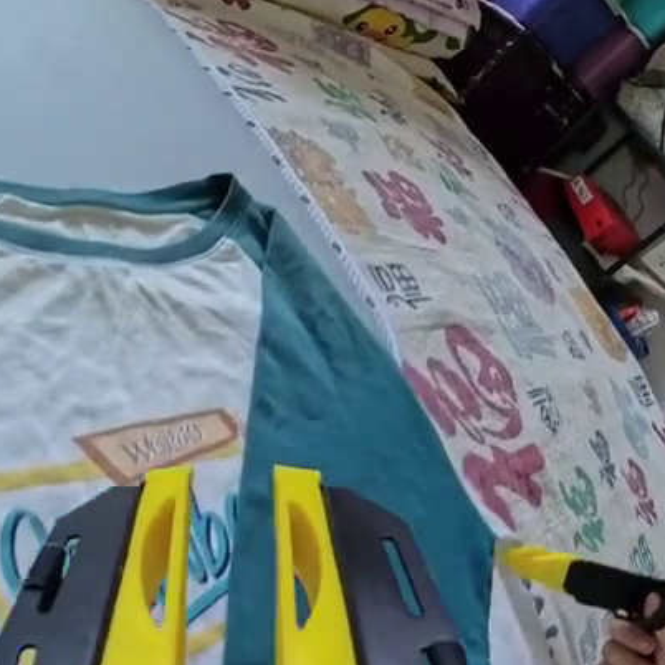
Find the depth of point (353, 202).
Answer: 61.5 cm.
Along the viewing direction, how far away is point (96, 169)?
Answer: 36.2 cm.
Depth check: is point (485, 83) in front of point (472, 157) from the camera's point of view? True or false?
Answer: False.
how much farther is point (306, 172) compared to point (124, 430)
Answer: 34.6 cm.
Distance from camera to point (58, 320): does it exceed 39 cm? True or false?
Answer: False.
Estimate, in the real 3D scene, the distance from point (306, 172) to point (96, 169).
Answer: 28.4 cm.
